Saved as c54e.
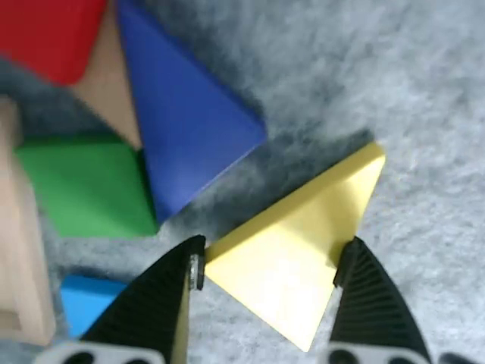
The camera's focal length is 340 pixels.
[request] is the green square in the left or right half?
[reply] left
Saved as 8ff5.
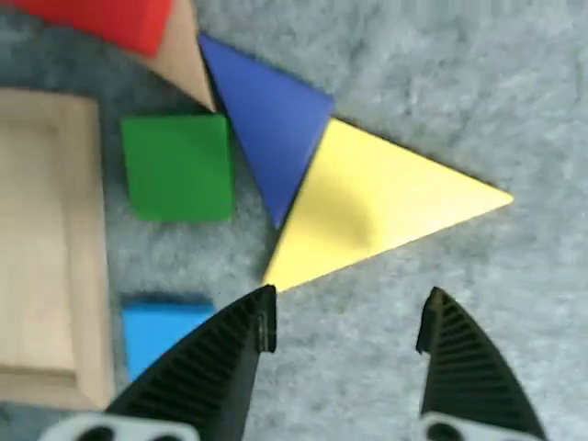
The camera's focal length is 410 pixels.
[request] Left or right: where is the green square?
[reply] left
